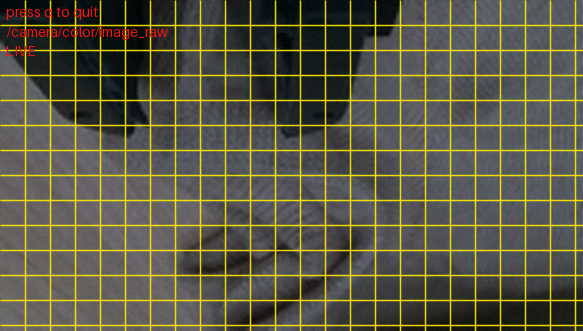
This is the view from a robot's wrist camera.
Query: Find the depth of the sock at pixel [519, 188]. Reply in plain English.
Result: Close to 11.6cm.
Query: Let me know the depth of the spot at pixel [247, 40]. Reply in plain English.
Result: 8.9cm or so.
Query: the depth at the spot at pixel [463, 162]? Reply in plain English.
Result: 11.0cm.
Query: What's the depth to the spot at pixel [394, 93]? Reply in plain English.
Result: The camera is 10.1cm from the spot at pixel [394, 93].
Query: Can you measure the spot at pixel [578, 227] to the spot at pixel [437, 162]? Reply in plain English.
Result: roughly 3.2cm
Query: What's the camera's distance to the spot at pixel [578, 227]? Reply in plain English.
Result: Around 12.3cm.
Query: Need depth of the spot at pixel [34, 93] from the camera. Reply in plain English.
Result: The spot at pixel [34, 93] sits about 11.9cm away.
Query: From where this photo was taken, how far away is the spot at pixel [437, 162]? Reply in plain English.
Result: It's roughly 10.9cm from the lens.
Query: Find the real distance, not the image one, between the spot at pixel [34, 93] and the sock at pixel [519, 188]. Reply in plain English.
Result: That's roughly 8.2cm.
